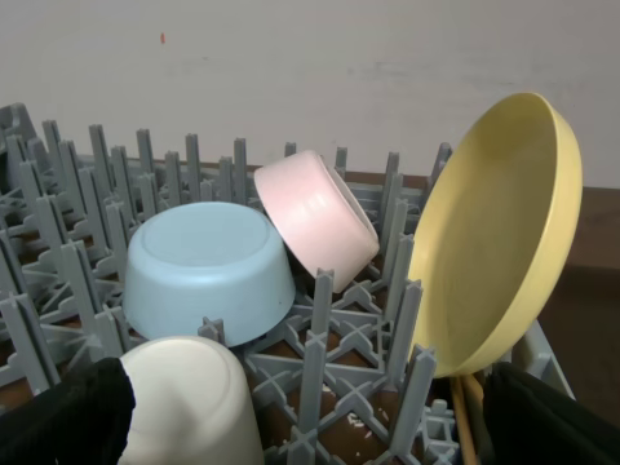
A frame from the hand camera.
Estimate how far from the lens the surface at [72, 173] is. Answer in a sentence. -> By my estimate, the surface at [72, 173] is 0.419 m from the camera.
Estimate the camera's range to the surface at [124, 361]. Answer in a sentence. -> The distance between the camera and the surface at [124, 361] comes out to 0.165 m.
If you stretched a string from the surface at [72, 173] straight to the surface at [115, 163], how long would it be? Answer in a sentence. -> The surface at [72, 173] and the surface at [115, 163] sit about 0.043 m from each other.
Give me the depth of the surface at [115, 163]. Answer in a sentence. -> The distance between the camera and the surface at [115, 163] comes out to 0.424 m.
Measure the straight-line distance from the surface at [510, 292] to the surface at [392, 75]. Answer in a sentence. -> The estimated distance from the surface at [392, 75] to the surface at [510, 292] is 0.401 m.
